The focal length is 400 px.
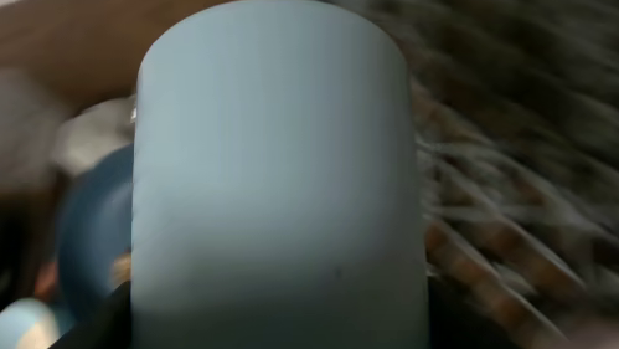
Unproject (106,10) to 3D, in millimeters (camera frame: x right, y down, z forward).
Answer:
(-304, -245, 578)

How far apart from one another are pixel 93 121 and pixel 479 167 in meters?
0.431

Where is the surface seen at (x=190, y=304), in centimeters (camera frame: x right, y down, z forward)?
(-2.1, 2.2, 6.9)

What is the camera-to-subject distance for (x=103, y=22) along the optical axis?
57.2cm

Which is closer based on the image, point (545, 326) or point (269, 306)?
point (269, 306)

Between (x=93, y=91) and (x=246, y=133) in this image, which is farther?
(x=93, y=91)

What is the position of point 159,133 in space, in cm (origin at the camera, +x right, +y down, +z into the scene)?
(-3.0, -0.8, 7.8)

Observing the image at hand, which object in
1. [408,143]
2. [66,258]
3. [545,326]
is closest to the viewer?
[408,143]

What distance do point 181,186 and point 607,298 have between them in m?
0.326

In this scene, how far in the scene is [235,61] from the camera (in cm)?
7.3

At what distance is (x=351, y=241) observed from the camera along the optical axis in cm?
7.2

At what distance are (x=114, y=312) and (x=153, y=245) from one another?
0.018 metres

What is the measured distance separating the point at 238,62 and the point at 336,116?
21 millimetres

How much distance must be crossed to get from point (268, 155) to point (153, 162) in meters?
0.025

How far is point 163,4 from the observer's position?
0.540 metres

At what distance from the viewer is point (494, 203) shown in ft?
1.081

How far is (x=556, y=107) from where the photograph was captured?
33.3 cm

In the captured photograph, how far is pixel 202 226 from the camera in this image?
7.0cm

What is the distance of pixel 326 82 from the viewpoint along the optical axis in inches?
2.97

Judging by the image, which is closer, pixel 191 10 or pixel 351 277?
pixel 351 277

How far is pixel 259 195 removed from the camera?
6.9 cm

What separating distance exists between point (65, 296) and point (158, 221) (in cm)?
42.0

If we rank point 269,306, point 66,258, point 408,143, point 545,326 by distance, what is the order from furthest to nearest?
point 66,258
point 545,326
point 408,143
point 269,306
